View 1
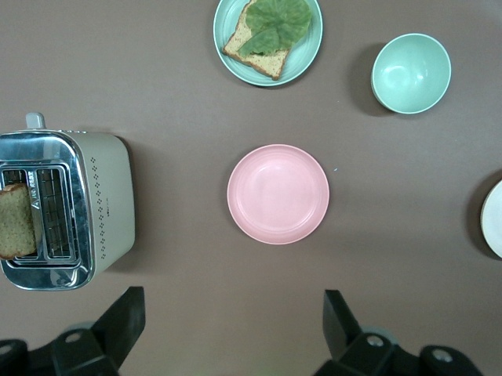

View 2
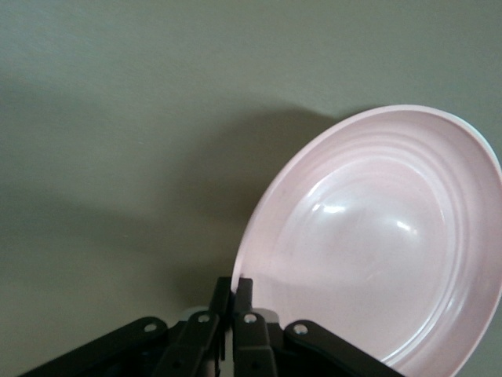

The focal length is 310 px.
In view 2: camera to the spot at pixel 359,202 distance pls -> 184 millimetres
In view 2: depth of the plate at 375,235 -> 191 millimetres
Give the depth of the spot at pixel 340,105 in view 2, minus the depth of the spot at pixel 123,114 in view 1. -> -363 millimetres
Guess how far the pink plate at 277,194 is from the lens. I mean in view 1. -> 613 millimetres
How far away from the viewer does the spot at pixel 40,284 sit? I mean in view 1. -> 484 millimetres
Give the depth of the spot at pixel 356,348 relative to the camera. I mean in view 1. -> 104 millimetres
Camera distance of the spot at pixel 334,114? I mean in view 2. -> 240 millimetres
